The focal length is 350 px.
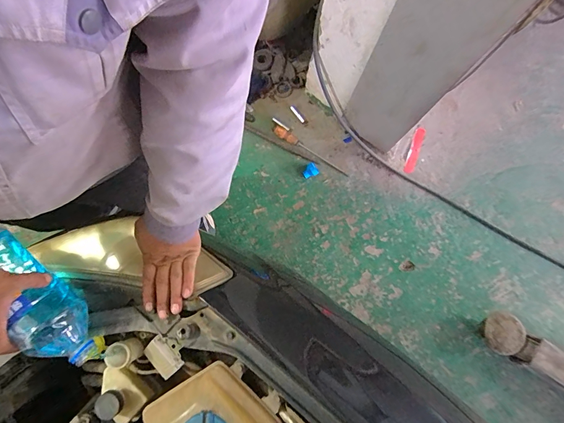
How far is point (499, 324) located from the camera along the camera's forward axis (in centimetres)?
116.2

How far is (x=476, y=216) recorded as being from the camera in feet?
4.445

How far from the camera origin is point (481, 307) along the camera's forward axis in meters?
1.304

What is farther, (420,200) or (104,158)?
(420,200)

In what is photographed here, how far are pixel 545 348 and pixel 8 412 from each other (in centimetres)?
147.4

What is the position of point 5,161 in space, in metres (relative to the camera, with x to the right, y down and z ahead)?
(-0.235, -0.043, 0.282)

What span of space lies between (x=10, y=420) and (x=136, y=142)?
66.7 centimetres

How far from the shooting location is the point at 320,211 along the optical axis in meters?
1.340

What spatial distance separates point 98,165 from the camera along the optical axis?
0.398 meters

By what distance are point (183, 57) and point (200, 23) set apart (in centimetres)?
3.4

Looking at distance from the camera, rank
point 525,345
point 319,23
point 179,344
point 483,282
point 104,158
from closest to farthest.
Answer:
point 104,158 < point 179,344 < point 319,23 < point 525,345 < point 483,282

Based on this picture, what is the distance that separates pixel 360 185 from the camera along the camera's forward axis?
4.451 ft

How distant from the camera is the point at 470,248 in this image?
1.333 meters

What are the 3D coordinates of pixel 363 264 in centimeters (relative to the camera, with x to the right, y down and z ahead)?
(29.6, 19.7, 130.3)

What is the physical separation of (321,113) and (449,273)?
0.768m

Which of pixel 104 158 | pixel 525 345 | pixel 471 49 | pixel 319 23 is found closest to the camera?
pixel 104 158

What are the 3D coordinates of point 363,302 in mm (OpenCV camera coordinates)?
(292, 329, 1283)

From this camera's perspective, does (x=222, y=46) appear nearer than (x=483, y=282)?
Yes

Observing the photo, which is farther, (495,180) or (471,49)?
(495,180)

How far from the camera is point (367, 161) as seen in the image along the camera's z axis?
4.468 feet

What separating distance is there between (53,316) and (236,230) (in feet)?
2.756

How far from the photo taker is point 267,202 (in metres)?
1.331

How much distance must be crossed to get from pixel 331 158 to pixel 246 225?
1.391 feet
